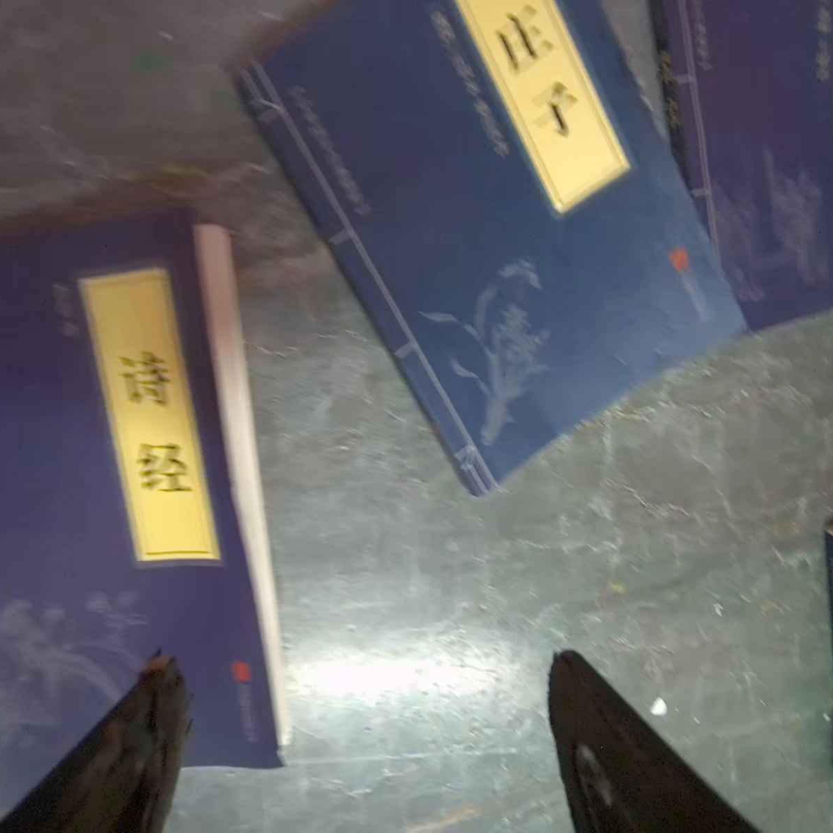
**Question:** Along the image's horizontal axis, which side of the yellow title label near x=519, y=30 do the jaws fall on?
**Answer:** left

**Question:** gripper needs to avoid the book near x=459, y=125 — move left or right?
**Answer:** left

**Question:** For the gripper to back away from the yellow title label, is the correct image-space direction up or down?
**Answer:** down

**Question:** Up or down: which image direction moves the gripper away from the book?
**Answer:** down

